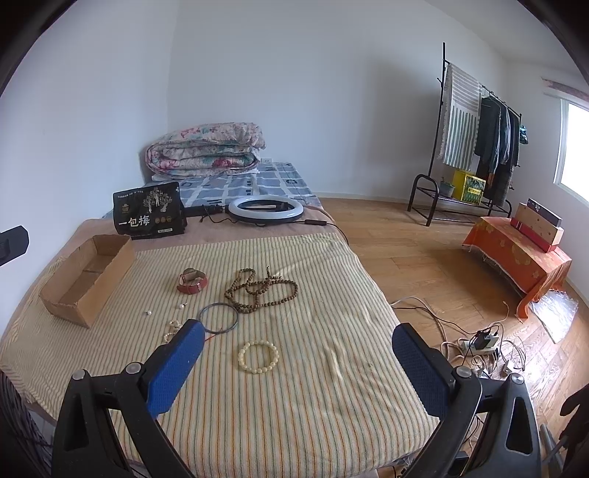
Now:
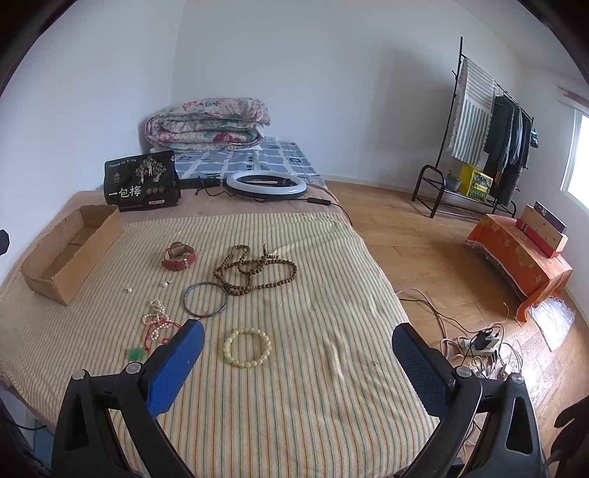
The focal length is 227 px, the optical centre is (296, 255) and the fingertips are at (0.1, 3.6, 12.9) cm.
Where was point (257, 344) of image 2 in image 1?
[267, 353]
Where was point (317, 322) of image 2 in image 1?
[318, 332]
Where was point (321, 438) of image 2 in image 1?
[325, 429]
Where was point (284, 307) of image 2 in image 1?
[288, 321]
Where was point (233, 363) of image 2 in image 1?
[246, 370]
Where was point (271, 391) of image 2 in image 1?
[280, 392]
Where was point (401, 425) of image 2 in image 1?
[396, 417]
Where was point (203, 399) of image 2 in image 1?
[222, 401]
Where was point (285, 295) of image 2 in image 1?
[288, 310]
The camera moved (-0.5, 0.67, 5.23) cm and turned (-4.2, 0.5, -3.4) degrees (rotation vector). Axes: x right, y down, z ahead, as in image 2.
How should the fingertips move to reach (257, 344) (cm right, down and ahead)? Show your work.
Match in image 1: (267, 353)
Lens distortion: too large to triangulate
Depth by eye: about 27.6 cm
Right of the camera: about -5.0 cm
Down from the camera: about 11.6 cm
Offset = (right, down, depth) - fingertips = (-5.0, 11.6, 27.6) - (0.1, 3.6, 12.9) = (-5.1, 8.0, 14.7) cm
Would closing now pinch that exact spot? no
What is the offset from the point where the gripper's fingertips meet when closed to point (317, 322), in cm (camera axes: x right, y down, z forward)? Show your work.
Match in image 1: (318, 332)
Lens distortion: small
With the camera's turn undone = (318, 332) rotated by (4.2, -0.5, 3.4) degrees = (312, 315)
Shift in y = 315 - 322 = -7 px, too small to triangulate
Depth by eye: about 31.2 cm
Right of the camera: about 3.1 cm
Down from the camera: about 9.6 cm
Offset = (right, down, depth) - fingertips = (3.1, 9.6, 31.2) - (0.1, 3.6, 12.9) = (3.0, 6.0, 18.3) cm
Would closing now pinch that exact spot? no
